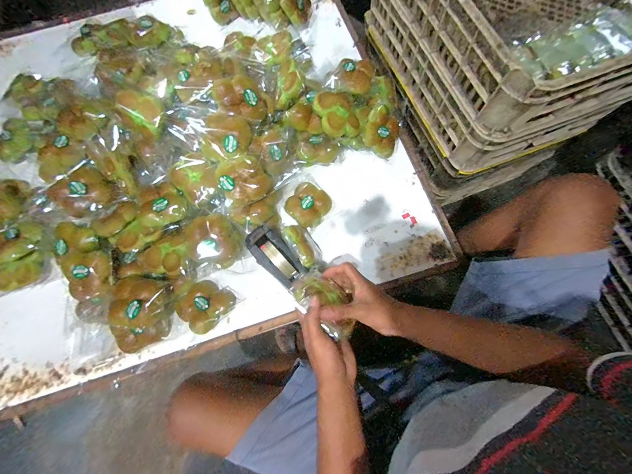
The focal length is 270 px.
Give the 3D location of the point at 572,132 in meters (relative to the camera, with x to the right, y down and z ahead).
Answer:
(0.651, -0.265, 0.679)

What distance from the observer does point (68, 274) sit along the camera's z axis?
1.993 ft

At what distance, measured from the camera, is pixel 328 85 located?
0.687 meters

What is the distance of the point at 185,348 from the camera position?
629 mm

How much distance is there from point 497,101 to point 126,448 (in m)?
1.303

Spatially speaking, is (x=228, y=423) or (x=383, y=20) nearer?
(x=228, y=423)

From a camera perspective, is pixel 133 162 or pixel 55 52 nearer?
pixel 133 162

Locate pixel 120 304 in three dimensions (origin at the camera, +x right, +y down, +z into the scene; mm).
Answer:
(-426, 148, 584)

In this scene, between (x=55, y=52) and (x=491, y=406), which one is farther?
(x=55, y=52)

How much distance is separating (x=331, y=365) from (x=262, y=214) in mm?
397

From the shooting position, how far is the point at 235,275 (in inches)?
26.93

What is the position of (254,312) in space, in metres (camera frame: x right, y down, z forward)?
(-0.150, 0.184, 0.656)

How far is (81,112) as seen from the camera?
70.2 cm

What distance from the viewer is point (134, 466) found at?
796mm

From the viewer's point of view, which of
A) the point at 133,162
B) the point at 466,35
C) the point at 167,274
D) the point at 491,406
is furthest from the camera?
the point at 133,162

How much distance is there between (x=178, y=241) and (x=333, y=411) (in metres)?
0.502

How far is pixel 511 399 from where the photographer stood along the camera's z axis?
323 millimetres

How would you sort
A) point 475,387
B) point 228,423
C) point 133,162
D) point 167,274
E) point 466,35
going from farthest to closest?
point 133,162 → point 167,274 → point 466,35 → point 228,423 → point 475,387

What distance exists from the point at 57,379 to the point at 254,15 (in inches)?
45.91

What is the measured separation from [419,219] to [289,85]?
18.62 inches

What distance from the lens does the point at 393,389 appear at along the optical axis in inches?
17.38

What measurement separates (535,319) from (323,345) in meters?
0.339

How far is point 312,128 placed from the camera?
0.686 m
